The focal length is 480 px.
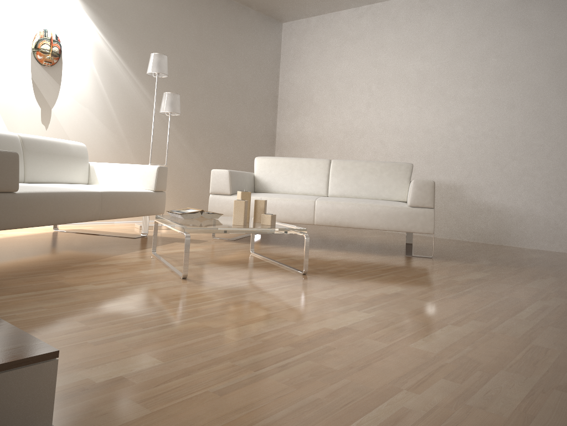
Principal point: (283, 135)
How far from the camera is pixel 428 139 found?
546 cm

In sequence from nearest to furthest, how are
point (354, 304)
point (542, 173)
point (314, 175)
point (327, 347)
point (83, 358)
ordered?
point (83, 358), point (327, 347), point (354, 304), point (314, 175), point (542, 173)

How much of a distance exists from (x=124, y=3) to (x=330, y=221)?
315cm

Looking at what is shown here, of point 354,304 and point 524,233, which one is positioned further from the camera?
point 524,233

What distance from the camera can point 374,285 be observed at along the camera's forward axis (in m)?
2.49

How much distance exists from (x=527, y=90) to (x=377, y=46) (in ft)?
6.01

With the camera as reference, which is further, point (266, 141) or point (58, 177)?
point (266, 141)

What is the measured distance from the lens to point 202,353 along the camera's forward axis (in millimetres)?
1389

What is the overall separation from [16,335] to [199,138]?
4.81m

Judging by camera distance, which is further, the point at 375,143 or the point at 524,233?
the point at 375,143

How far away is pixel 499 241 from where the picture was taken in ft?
16.0

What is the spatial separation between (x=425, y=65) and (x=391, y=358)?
15.0 ft

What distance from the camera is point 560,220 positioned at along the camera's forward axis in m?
4.55

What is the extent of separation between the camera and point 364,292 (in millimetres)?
2323

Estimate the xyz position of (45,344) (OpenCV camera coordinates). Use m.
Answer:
(-0.47, 0.42, 0.96)

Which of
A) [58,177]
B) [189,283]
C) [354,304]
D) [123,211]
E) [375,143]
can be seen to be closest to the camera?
[354,304]

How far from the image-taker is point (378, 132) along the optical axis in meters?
5.87

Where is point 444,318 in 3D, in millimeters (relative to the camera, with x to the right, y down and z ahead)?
(638, 724, 1923)

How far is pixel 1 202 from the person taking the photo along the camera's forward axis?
2365 mm

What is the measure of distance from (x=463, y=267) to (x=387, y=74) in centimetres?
307

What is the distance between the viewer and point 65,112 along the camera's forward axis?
4.53 metres

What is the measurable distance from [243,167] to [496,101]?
314cm

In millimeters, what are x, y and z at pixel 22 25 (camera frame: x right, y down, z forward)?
(-2287, -962, 4247)
